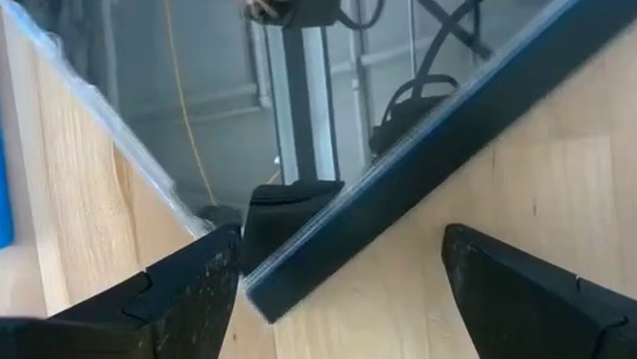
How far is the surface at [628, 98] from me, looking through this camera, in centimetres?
approx. 10.1 cm
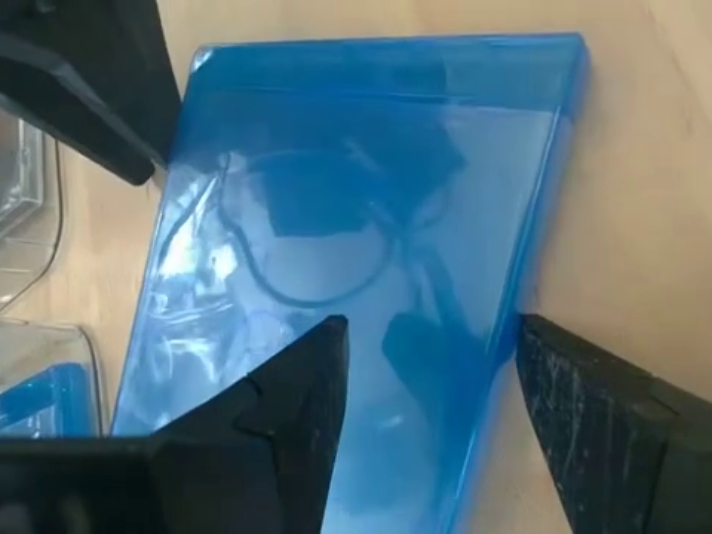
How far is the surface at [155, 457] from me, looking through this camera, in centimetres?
approx. 3.9 cm
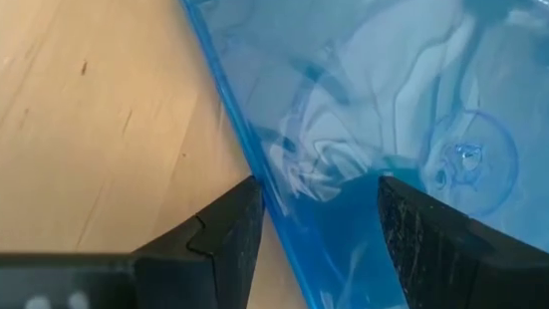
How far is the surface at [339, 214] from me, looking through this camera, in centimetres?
approx. 11.6 cm
